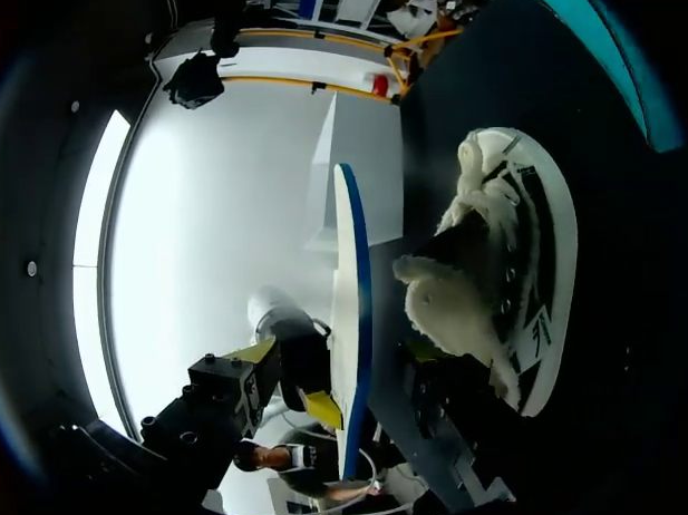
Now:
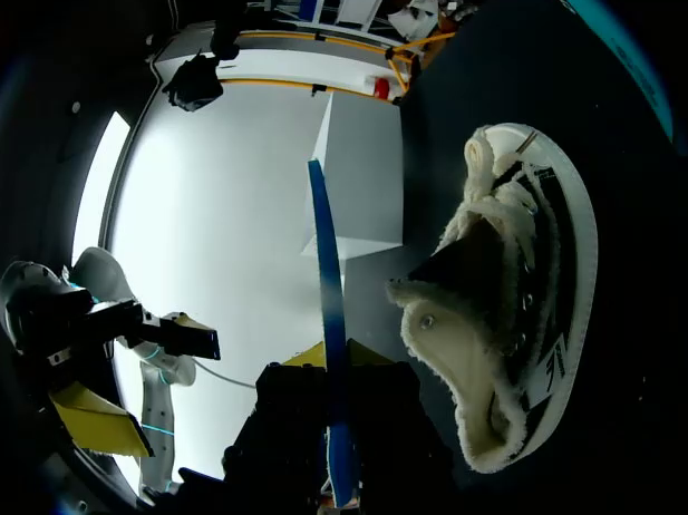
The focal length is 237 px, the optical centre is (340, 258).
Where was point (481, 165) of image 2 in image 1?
[472, 165]
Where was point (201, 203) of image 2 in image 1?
[202, 200]
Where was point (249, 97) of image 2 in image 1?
[249, 95]
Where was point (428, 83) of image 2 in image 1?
[427, 84]
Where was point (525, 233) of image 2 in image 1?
[508, 219]
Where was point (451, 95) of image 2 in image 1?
[448, 97]
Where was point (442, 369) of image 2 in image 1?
[441, 340]
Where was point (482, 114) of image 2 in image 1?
[476, 115]
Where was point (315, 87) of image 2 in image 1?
[314, 85]
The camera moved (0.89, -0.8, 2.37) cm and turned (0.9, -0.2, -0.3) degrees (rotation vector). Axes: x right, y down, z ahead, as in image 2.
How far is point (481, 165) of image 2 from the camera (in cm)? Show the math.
Same point in image 1: (472, 165)
Lens distortion: too large to triangulate
Depth by eye ≈ 11.5 cm
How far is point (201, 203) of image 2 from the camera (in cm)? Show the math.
Same point in image 1: (202, 200)
Lens distortion: too large to triangulate
Depth by eye ≈ 139.7 cm
